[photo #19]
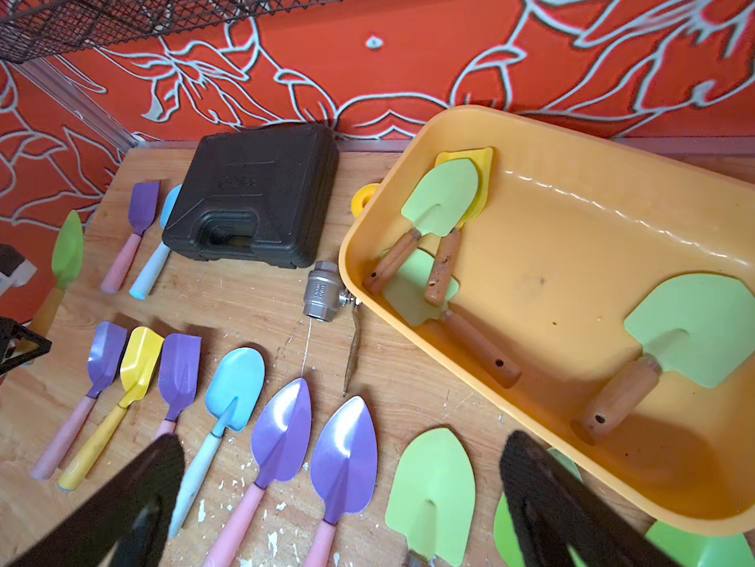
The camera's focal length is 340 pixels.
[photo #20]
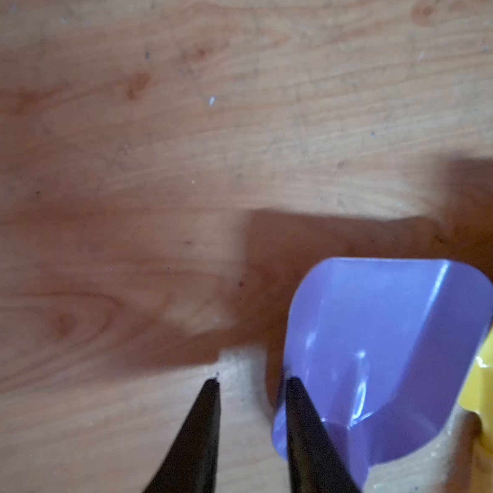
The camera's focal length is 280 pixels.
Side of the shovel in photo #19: left.
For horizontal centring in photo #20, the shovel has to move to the left.
